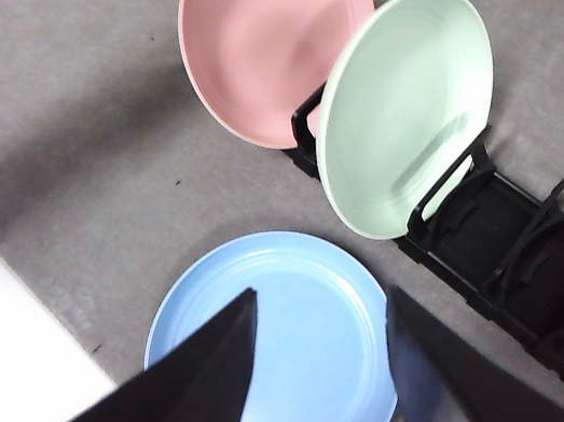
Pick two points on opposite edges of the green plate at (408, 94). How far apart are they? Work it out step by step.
Real size: about 18.7 cm
Edges: (330, 200), (473, 7)
Apparent size = sqrt((473 - 330)^2 + (200 - 7)^2) = 240 px
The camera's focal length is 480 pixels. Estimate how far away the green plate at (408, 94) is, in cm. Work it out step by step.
Depth = focal length * real size / apparent size = 480 * 18.7 / 240 = 37.4 cm
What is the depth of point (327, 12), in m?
0.46
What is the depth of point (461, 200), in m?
0.44
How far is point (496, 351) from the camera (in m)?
0.41
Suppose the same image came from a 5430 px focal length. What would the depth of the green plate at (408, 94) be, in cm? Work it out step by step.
Depth = focal length * real size / apparent size = 5430 * 18.7 / 240 = 423.1 cm
